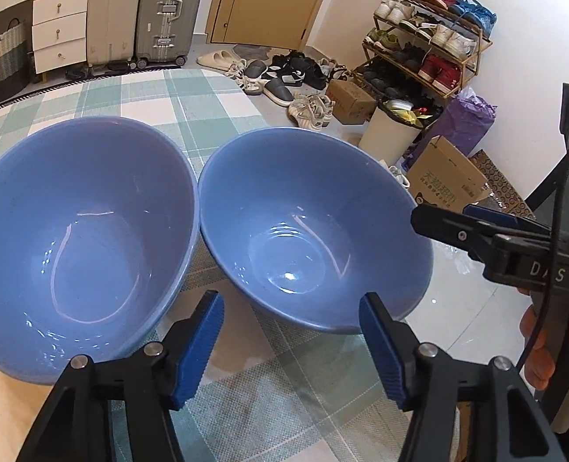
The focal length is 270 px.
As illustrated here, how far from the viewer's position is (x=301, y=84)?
1.53 meters

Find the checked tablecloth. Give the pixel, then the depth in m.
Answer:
(298,447), 0.146 m

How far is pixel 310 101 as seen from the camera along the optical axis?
117.6 centimetres

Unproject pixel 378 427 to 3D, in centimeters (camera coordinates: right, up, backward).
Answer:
(7.4, -15.9, -16.5)

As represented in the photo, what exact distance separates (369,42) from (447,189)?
1.01 m

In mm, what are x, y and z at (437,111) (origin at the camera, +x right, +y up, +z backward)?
(829, 646, -1196)

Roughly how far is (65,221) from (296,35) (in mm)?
2547

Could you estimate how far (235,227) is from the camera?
0.20 m

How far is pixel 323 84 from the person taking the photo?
5.108 ft

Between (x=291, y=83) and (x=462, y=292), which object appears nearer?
(x=462, y=292)

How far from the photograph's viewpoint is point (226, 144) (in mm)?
174

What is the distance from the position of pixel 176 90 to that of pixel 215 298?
1.237 feet

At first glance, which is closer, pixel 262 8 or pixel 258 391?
pixel 258 391

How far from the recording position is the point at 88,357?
63mm

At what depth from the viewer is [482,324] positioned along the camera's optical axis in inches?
33.62

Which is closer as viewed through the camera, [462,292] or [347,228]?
[347,228]

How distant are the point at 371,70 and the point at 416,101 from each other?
378mm

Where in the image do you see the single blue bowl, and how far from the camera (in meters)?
(311, 236), 0.236 meters

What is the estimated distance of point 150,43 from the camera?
3.664ft
